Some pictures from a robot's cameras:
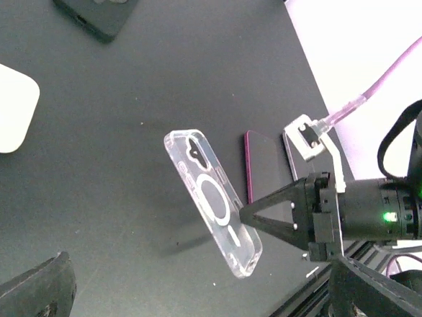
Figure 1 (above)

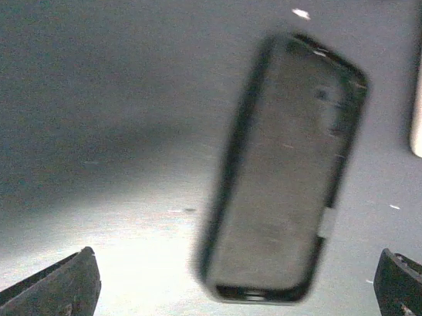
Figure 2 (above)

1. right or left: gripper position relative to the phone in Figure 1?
right
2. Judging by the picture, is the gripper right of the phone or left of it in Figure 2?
left
